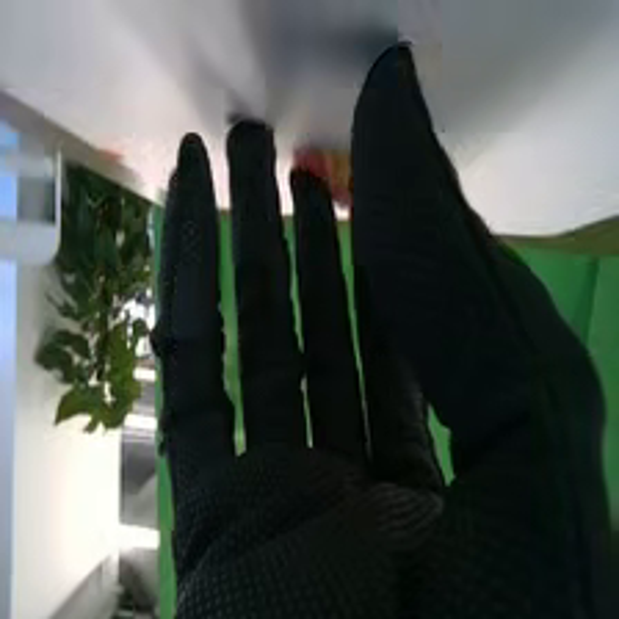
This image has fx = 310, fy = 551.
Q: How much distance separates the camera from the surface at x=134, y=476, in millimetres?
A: 3550 millimetres
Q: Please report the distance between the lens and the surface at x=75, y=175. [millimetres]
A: 2346 millimetres
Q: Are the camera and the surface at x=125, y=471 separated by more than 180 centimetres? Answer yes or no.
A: yes
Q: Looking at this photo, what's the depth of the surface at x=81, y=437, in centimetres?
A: 275.0 centimetres
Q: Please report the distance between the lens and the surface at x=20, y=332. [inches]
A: 85.1 inches
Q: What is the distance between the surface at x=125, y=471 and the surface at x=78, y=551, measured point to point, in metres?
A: 0.737 metres
